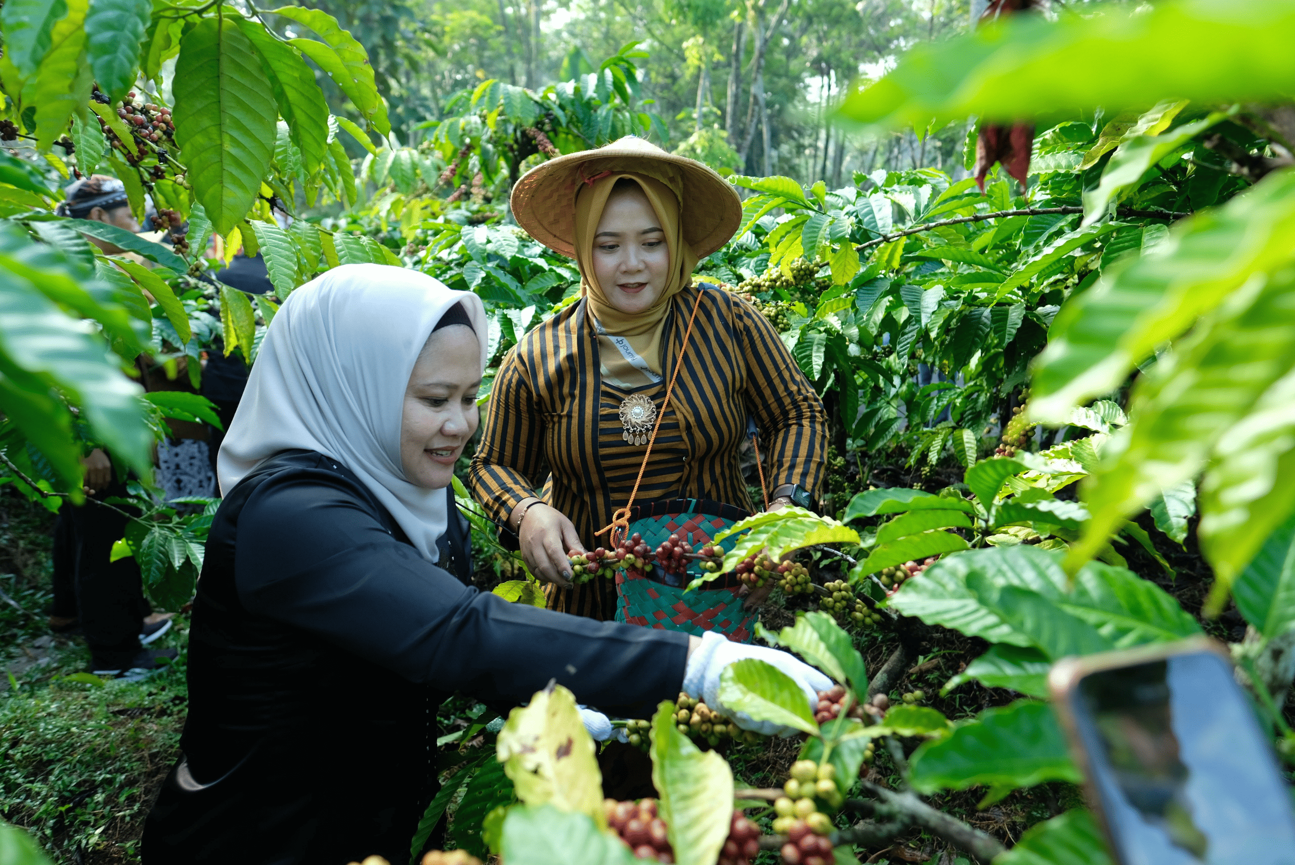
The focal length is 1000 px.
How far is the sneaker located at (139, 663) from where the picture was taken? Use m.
3.153 meters
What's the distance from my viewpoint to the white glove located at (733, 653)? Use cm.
114.8 centimeters
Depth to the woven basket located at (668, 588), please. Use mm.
1512 millimeters
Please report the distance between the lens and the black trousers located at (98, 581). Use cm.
305.3 centimeters
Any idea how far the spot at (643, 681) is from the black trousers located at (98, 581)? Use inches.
99.8 inches
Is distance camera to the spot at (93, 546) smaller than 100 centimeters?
no
